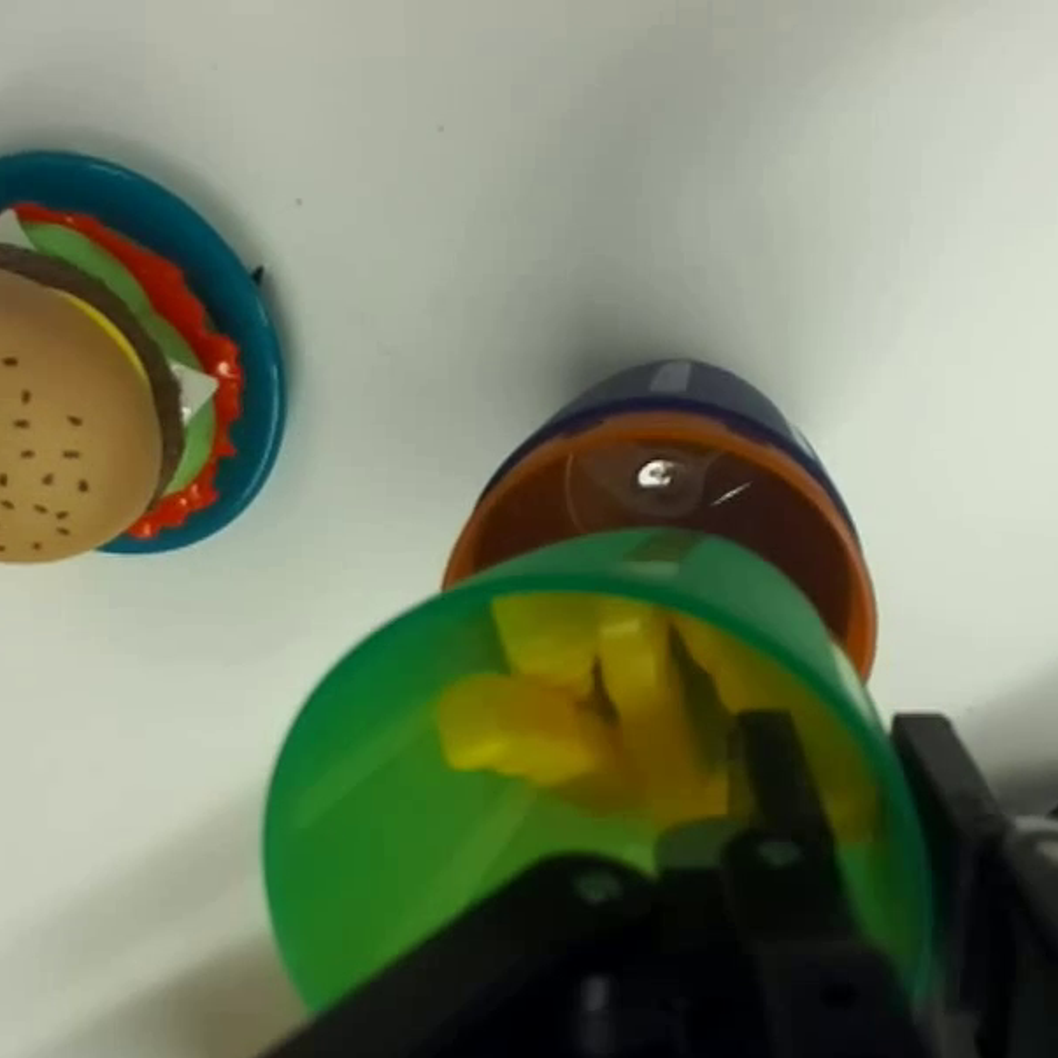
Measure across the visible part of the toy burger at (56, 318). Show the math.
Actual size ~ 9.3 cm
Edges: (42, 153), (77, 553)
Size in the image = sqrt((77 - 42)**2 + (553 - 153)**2) = 402 px
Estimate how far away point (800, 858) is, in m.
0.126
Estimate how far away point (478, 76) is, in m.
0.280
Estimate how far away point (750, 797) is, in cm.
14.6
